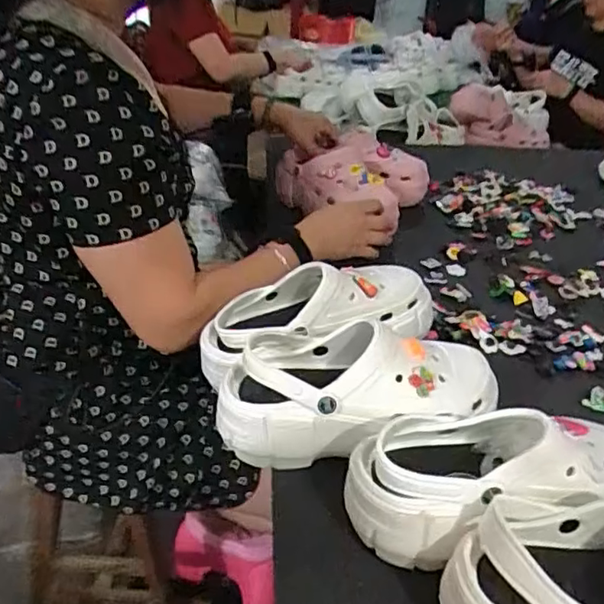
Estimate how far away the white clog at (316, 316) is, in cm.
64.8
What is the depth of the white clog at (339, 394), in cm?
55.0
